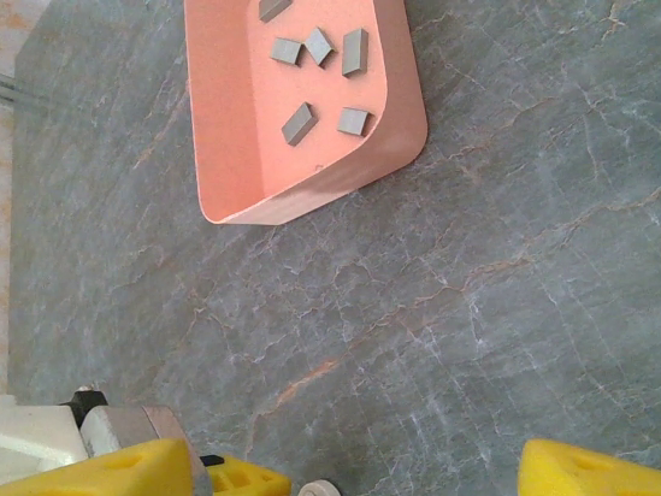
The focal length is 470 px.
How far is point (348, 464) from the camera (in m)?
0.237
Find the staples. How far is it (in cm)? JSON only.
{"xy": [355, 51], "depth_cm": 24.4}
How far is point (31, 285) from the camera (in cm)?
56.9
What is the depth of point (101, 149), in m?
0.462
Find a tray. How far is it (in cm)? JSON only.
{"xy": [254, 158], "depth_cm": 29.3}
